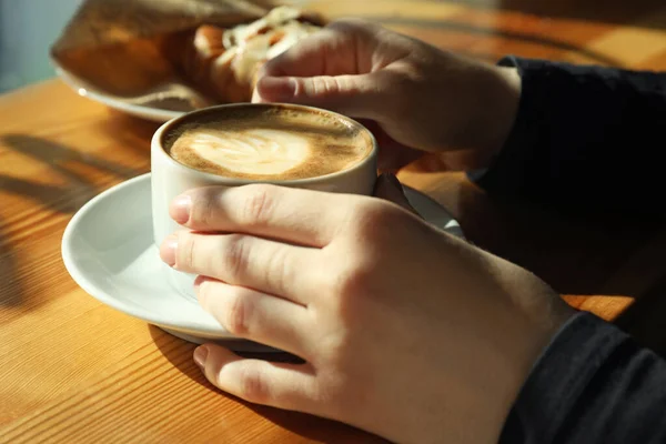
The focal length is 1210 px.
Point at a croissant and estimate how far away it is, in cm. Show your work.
Pixel: (242, 51)
Edges: (189, 80), (315, 16)
Span in pixels = sqrt((315 - 189)**2 + (80 - 16)**2) = 141 px
Actual span ~ 8.2 cm
Depth = focal length * actual span / span in pixels = 1210 * 8.2 / 141 = 70.4 cm
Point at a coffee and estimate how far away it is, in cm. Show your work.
Pixel: (269, 143)
Edges: (164, 141), (371, 143)
Span in pixels = sqrt((371 - 164)**2 + (143 - 141)**2) = 207 px
Actual span ~ 8.3 cm
Depth = focal length * actual span / span in pixels = 1210 * 8.3 / 207 = 48.5 cm
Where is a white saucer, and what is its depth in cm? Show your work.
Pixel: (139, 266)
Edges: (66, 263), (458, 233)
Span in pixels = sqrt((458 - 66)**2 + (263 - 233)**2) = 393 px
Actual span ~ 15.5 cm
Depth = focal length * actual span / span in pixels = 1210 * 15.5 / 393 = 47.7 cm
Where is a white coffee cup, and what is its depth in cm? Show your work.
Pixel: (191, 179)
Edges: (153, 194), (375, 154)
Span in pixels = sqrt((375 - 153)**2 + (194 - 154)**2) = 226 px
Actual span ~ 8.4 cm
Depth = focal length * actual span / span in pixels = 1210 * 8.4 / 226 = 45.0 cm
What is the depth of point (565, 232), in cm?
55.0
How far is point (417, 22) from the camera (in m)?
0.855
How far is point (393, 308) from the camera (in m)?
0.400
